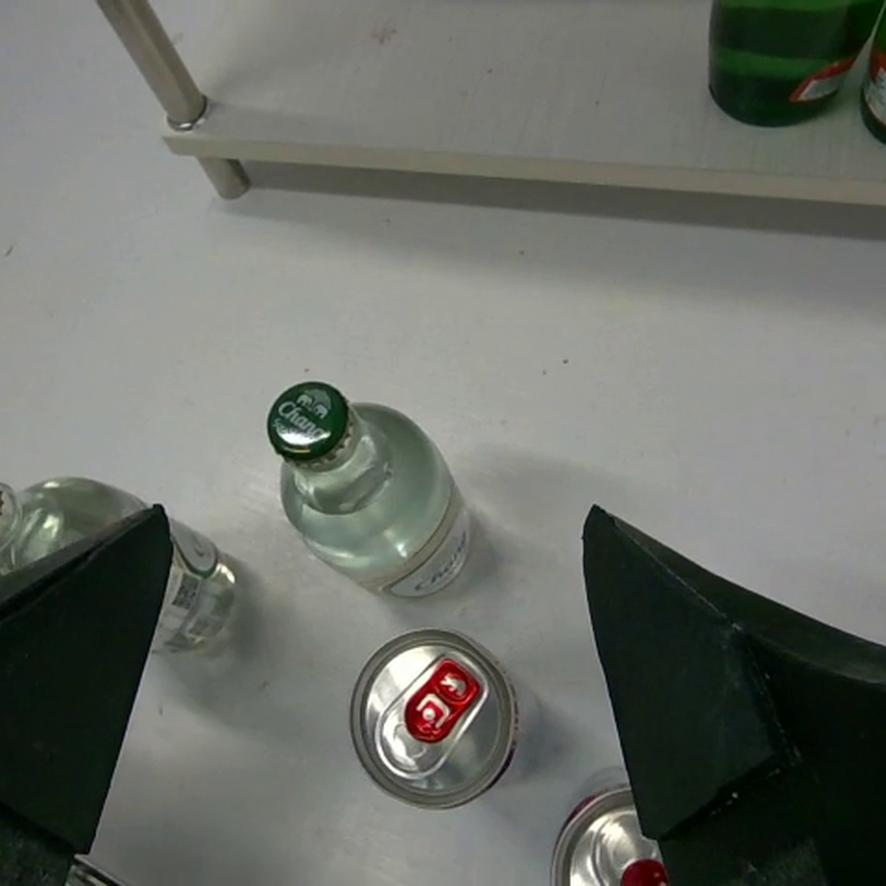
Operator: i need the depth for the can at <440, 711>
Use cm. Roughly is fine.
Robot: roughly 22 cm
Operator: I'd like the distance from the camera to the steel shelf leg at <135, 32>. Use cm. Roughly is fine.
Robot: roughly 39 cm
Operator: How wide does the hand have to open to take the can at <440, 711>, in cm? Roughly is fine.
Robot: roughly 5 cm
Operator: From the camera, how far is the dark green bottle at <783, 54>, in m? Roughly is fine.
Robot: roughly 0.31 m
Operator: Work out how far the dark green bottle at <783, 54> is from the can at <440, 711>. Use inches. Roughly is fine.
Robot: roughly 12 in
